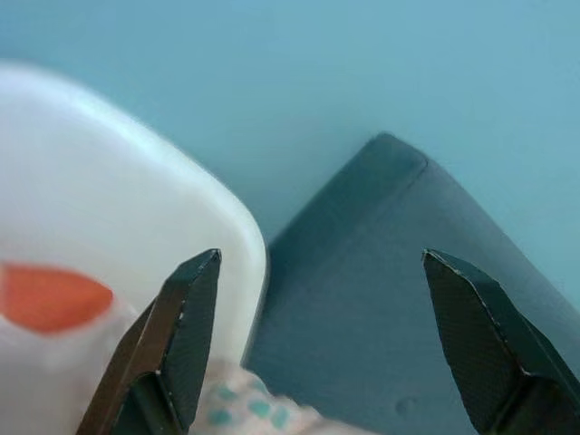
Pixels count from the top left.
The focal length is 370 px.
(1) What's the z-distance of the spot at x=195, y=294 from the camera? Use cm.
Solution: Close to 8.8 cm.
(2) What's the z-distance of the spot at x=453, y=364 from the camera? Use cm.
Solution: Close to 9.6 cm.
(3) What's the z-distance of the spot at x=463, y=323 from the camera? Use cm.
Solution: Close to 9.1 cm.
